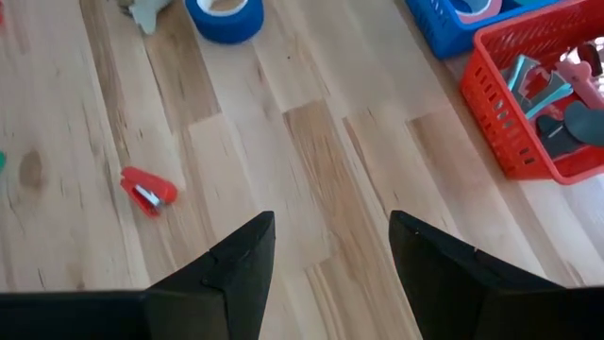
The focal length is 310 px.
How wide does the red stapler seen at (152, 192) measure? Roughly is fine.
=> 24 millimeters
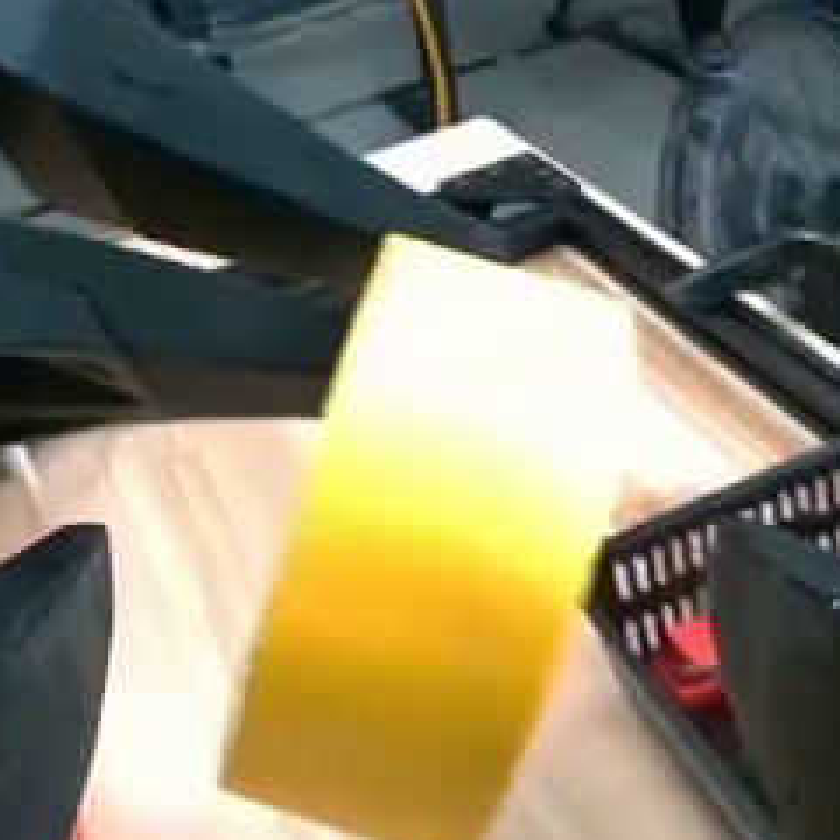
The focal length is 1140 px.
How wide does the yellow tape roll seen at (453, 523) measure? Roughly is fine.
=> 24 millimeters
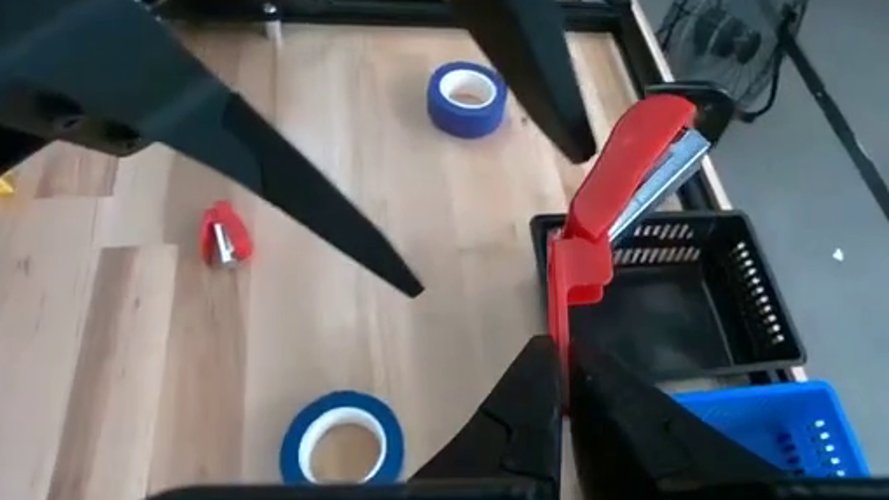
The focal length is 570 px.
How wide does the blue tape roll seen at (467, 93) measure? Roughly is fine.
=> 61 millimeters
